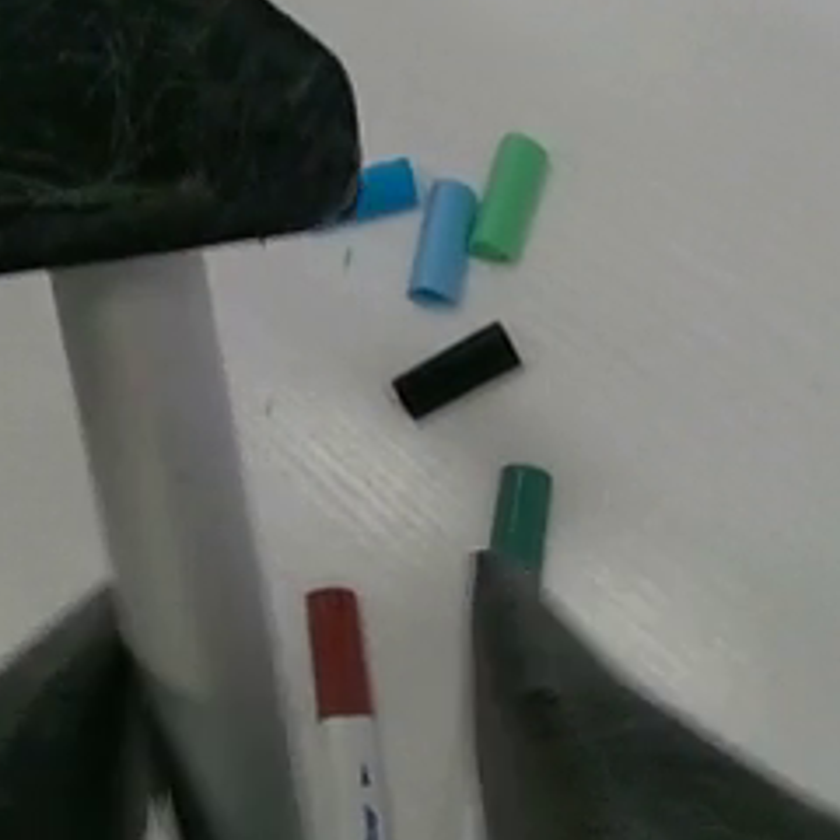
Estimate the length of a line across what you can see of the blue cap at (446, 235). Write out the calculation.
Real size ≈ 3.2 cm
Opposite edges: (432, 306), (457, 182)
Size in pixels = √((457 − 432)² + (306 − 182)²) = 126 px
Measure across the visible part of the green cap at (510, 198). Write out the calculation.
Real size ≈ 3.3 cm
Opposite edges: (491, 262), (529, 138)
Size in pixels = √((529 − 491)² + (262 − 138)²) = 130 px
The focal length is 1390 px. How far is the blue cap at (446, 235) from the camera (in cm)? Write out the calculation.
Depth = focal length × real size / size in pixels = 1390 × 3.2 / 126 = 35.3 cm
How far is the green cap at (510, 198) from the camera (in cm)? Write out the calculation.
Depth = focal length × real size / size in pixels = 1390 × 3.3 / 130 = 35.3 cm
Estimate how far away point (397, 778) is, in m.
0.311
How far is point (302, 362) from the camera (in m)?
0.348
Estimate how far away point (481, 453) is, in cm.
32.9
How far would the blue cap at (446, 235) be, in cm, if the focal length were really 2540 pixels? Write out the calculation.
Depth = focal length × real size / size in pixels = 2540 × 3.2 / 126 = 64.5 cm
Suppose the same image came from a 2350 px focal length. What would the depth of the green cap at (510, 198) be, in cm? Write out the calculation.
Depth = focal length × real size / size in pixels = 2350 × 3.3 / 130 = 59.7 cm
